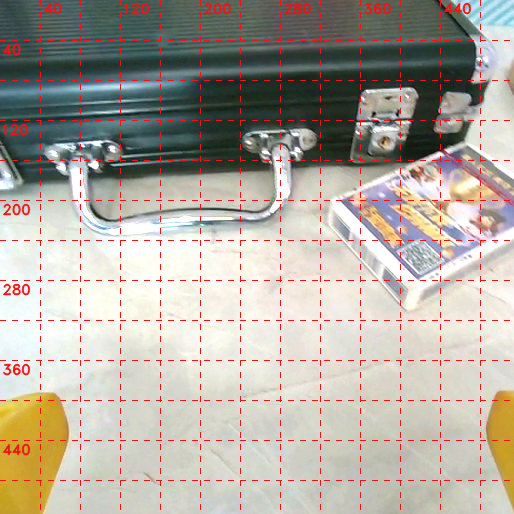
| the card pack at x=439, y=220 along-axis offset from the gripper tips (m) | 0.106 |
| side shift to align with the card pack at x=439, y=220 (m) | right: 0.073 |
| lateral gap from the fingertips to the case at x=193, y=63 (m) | left: 0.035 |
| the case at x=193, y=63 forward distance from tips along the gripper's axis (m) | 0.132 |
